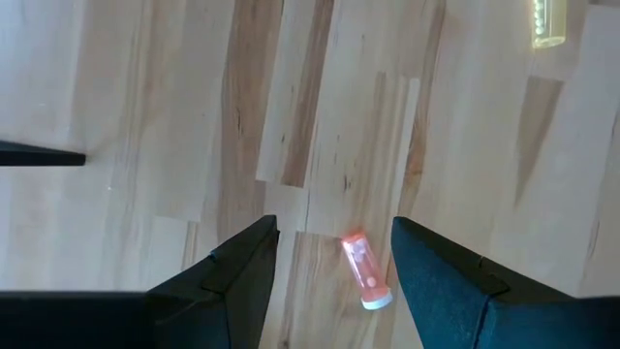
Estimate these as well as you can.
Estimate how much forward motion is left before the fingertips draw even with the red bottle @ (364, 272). 14.4 cm
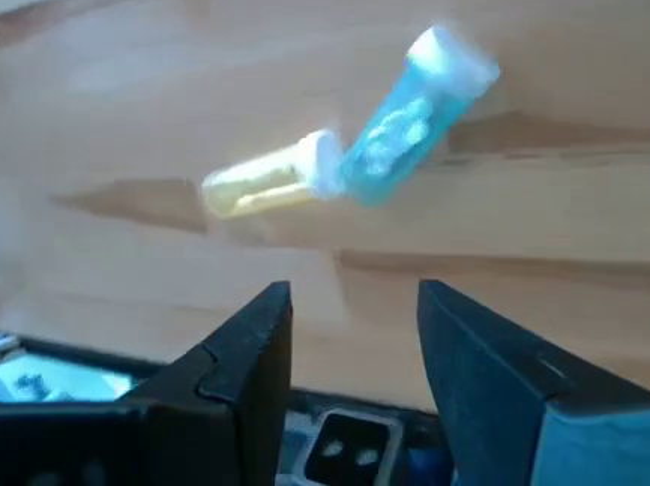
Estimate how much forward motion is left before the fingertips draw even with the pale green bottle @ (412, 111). 7.4 cm
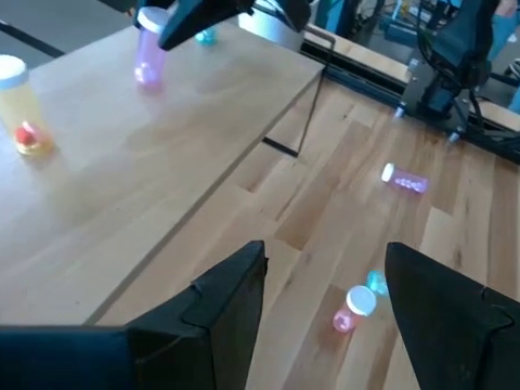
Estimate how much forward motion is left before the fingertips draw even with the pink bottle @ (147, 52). 23.3 cm
